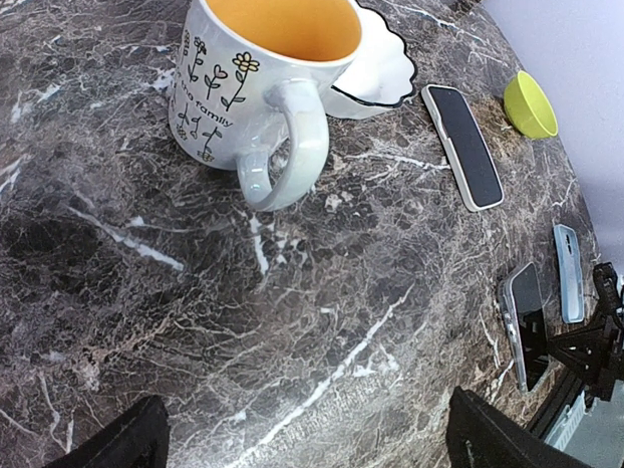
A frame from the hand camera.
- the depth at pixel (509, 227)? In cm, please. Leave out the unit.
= 37.7
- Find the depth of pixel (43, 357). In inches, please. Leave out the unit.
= 5.9
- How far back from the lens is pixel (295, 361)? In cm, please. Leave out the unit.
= 22.2
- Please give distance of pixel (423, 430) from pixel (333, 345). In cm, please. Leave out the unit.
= 12.2
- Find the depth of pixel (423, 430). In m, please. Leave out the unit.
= 0.254
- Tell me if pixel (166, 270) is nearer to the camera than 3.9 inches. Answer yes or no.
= No
